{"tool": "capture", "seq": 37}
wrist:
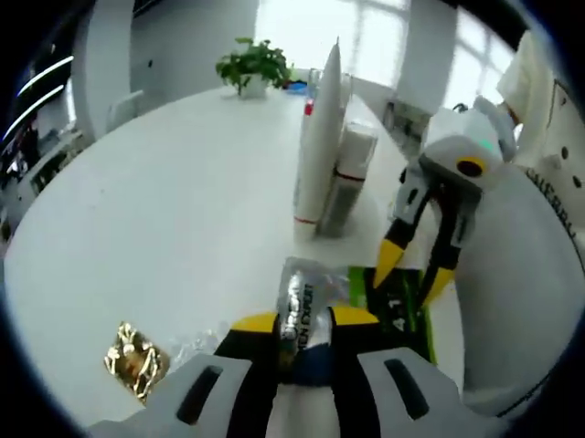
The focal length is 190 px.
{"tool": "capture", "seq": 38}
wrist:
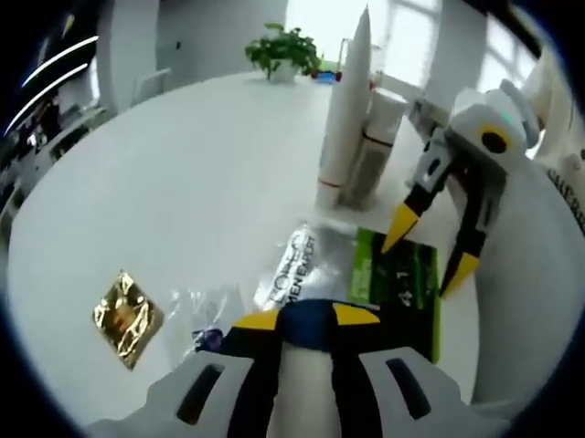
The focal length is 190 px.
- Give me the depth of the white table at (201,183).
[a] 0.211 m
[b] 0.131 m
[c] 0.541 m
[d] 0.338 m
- [a]
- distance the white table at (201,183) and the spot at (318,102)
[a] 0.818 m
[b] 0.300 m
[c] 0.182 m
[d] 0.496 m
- [d]
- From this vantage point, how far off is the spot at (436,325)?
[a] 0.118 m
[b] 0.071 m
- [a]
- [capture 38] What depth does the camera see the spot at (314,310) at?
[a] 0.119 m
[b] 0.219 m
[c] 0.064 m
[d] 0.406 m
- [a]
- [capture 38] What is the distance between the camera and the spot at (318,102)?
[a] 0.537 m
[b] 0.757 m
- [a]
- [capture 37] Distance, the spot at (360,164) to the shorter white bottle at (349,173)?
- 0.012 m.
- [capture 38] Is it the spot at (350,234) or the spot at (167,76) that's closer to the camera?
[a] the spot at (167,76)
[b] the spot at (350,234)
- [b]
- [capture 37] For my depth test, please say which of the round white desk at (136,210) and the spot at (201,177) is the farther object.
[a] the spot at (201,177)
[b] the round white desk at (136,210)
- [a]
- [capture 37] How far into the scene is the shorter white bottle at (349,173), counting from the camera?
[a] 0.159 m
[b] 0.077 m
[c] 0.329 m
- [a]
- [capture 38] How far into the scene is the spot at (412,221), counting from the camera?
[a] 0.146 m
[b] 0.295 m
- [a]
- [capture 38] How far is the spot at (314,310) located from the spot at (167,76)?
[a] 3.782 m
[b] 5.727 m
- [a]
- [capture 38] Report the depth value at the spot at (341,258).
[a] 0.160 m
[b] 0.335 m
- [a]
